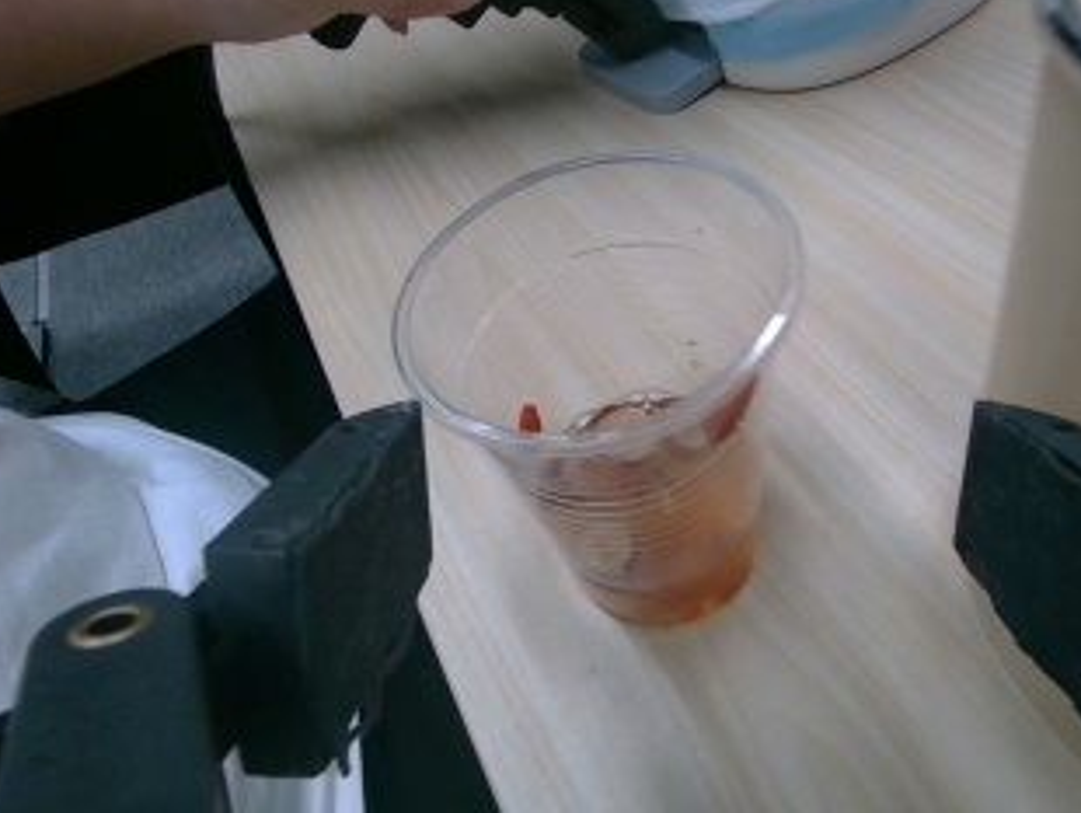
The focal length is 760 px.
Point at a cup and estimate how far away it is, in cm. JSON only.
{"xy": [598, 298], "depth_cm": 16.7}
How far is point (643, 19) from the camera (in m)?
0.318
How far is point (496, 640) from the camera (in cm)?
18.8
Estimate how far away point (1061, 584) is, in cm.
7.8
